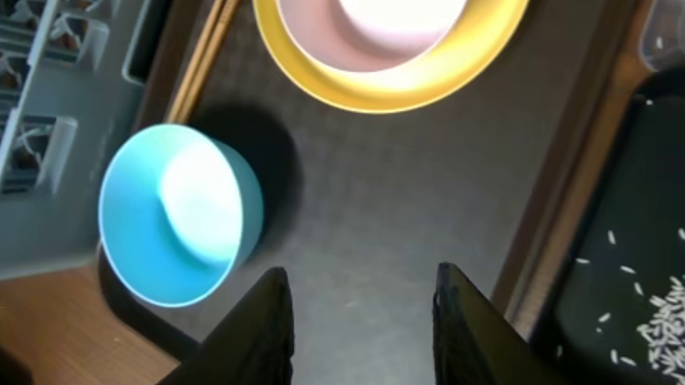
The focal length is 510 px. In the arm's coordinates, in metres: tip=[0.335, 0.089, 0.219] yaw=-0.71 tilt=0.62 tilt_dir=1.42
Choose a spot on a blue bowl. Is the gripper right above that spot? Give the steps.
Blue bowl: pixel (174, 255)
Where the gripper would land: (487, 212)
Gap right in the picture: about -0.226 m
Gap up in the picture: about -0.041 m
Picture right, in the arm's axes = (cos(yaw), sin(yaw)) = (cos(-0.71), sin(-0.71)) = (0.758, -0.652)
Picture up, in the arm's axes = (-sin(yaw), cos(yaw)) = (0.652, 0.758)
Move = gap right * picture right + gap up * picture up = -0.226 * (0.758, -0.652) + (-0.041) * (0.652, 0.758) = (-0.198, 0.116) m
Goal = tip + move = (0.335, 0.089) + (-0.198, 0.116) = (0.137, 0.205) m
Distance to move = sqrt((-0.198)^2 + 0.116^2) = 0.229 m
Lined up (within 0.02 m)? 0.229 >= 0.02, so no
